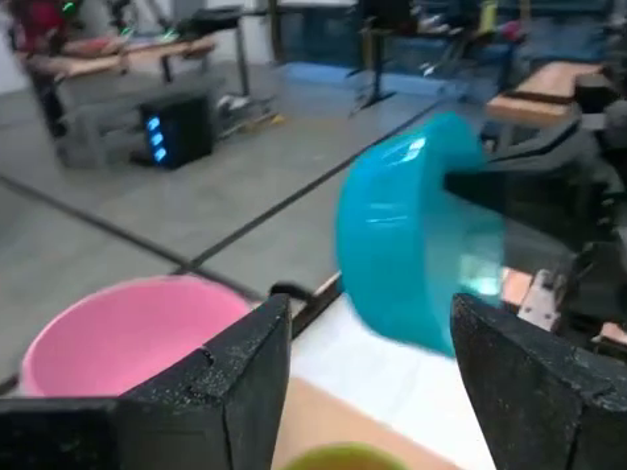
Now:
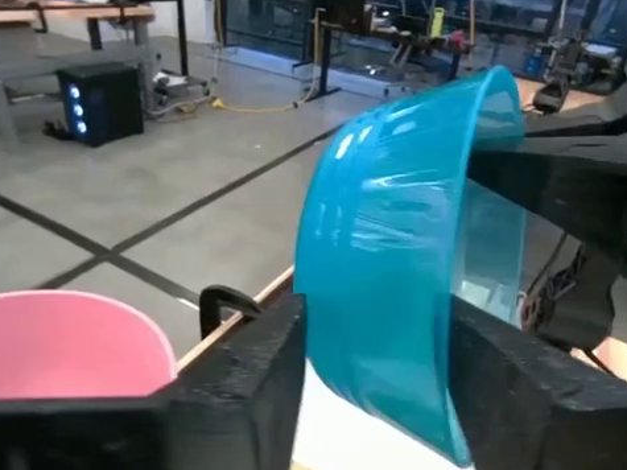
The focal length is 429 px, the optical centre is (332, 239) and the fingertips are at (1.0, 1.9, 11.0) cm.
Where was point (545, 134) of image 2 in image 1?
[502, 159]
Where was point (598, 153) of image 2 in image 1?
[529, 166]
